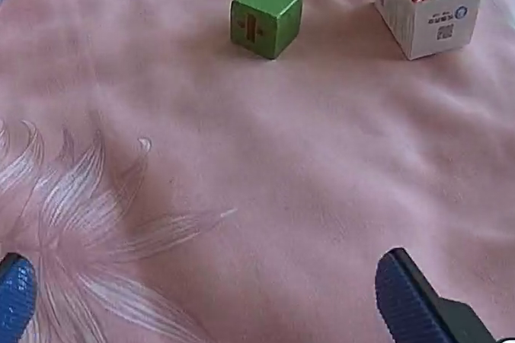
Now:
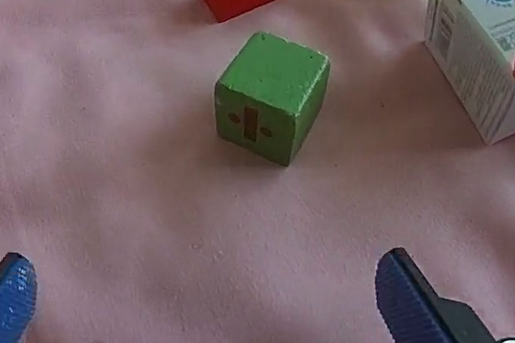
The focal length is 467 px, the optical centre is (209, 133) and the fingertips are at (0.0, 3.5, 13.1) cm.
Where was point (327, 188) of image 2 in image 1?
[297, 70]
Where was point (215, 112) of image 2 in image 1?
[231, 22]
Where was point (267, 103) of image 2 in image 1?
[261, 10]
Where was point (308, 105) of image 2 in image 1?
[288, 15]
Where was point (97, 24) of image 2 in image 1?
out of view
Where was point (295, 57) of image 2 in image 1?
out of view
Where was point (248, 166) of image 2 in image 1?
[249, 58]
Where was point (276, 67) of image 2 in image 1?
out of view
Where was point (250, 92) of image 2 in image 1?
[251, 4]
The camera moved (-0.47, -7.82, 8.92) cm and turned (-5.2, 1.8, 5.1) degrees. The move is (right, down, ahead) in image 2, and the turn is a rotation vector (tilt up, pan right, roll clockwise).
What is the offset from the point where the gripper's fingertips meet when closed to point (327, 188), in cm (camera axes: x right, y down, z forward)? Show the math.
In image 1: (297, 70)
Lens distortion: small
Without the rotation = (297, 70) rotated by (5.2, -1.8, -5.1) degrees = (275, 20)
Disparity in y = 20 - 188 = -168 px
Pixels from centre = 20 - 133 = -113 px
Depth = (focal length * move down - pixels from centre * move ahead) / disparity = (467 * (-7.82) - (-113) * 8.92) / (-168) = (-3651.94 - (-1007.96)) / (-168) = -2643.98 / (-168) = 15.7 cm
Right of the camera = (x - centre x) * depth / focal length = (327 - 209) * 15.7 / 467 = 4.0 cm
Down from the camera = (y - centre y) * depth / focal length = (188 - 133) * 15.7 / 467 = 1.8 cm
Offset = (right, down, depth) - fingertips = (4.0, 1.8, 15.7) - (0.0, 3.5, 13.1) = (4.0, -1.7, 2.6) cm
If I closed now, would that point be between the fingertips? no
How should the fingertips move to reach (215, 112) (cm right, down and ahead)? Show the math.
In image 1: (231, 22)
Lens distortion: small
Without the rotation = (231, 22) rotated by (5.2, -1.8, -5.1) degrees = (205, -25)
Disparity in y = -25 - 112 = -137 px
Pixels from centre = -25 - 133 = -158 px
Depth = (focal length * move down - pixels from centre * move ahead) / disparity = (467 * (-7.82) - (-158) * 8.92) / (-137) = (-3651.94 - (-1409.36)) / (-137) = -2242.58 / (-137) = 16.4 cm
Right of the camera = (x - centre x) * depth / focal length = (215 - 209) * 16.4 / 467 = 0.2 cm
Down from the camera = (y - centre y) * depth / focal length = (112 - 133) * 16.4 / 467 = -0.7 cm
Offset = (right, down, depth) - fingertips = (0.2, -0.7, 16.4) - (0.0, 3.5, 13.1) = (0.2, -4.2, 3.3) cm
If I closed now, would that point be between the fingertips? no
